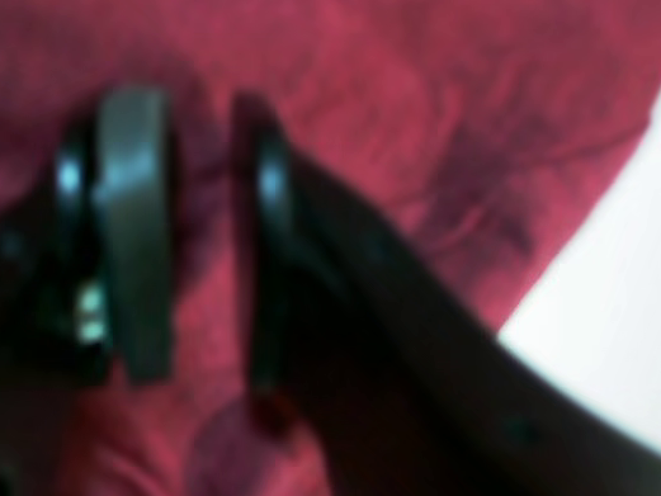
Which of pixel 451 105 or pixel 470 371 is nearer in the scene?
pixel 470 371

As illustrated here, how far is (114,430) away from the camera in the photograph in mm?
121

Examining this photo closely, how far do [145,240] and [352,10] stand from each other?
6.4cm

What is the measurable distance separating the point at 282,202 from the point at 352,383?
0.023m

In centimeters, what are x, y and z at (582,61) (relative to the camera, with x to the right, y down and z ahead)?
(5.0, -3.8, 15.0)

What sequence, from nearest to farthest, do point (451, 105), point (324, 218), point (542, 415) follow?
point (542, 415) → point (324, 218) → point (451, 105)

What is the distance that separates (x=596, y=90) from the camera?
0.502 ft

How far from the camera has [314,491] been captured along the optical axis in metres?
0.142

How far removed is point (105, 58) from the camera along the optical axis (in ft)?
0.352

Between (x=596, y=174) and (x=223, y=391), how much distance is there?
91 millimetres

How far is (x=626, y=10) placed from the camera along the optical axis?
0.153 m

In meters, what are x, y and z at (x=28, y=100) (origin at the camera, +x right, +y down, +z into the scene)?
(-0.048, -0.023, 0.103)

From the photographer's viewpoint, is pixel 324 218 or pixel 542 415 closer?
pixel 542 415

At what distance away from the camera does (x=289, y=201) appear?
0.289 ft

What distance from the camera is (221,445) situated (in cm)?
13.2

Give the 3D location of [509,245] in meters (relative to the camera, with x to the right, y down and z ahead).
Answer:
(0.035, -0.001, 0.152)

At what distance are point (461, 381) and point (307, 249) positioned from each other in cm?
2.6

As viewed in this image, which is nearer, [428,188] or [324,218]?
[324,218]

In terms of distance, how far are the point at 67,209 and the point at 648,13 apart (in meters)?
0.130

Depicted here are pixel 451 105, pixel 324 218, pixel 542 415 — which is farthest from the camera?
pixel 451 105

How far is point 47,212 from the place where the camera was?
0.082m

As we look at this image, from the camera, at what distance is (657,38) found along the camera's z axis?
0.523 feet
